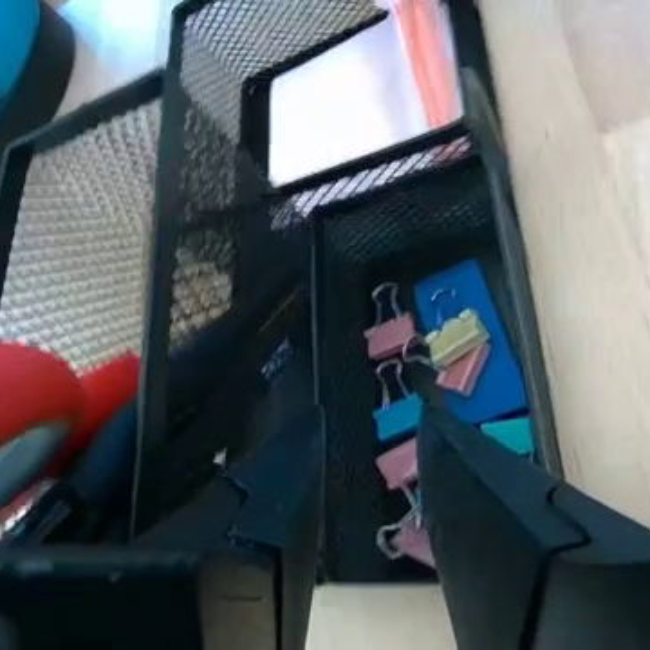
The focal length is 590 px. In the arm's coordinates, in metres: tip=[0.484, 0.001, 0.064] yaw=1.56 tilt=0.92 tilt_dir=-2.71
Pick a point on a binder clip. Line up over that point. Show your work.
Binder clip: pixel (396, 416)
Where the gripper would land: (477, 490)
Error right in the image ≈ -0.020 m
Error up in the image ≈ 0.023 m
Image right, in the arm's axes = (cos(yaw), sin(yaw)) = (cos(1.56), sin(1.56)) = (0.011, 1.000)
Image up, in the arm's axes = (-sin(yaw), cos(yaw)) = (-1.000, 0.011)
Move = error right × image right + error up × image up = -0.020 × (0.011, 1.000) + 0.023 × (-1.000, 0.011) = (-0.023, -0.020) m
New position = tip + move = (0.484, 0.001) + (-0.023, -0.020) = (0.461, -0.019) m
Length of the move = √((-0.023)² + (-0.020)²) = 0.030 m
Lined up before moving (within 0.02 m)? 0.030 ≥ 0.02, so no
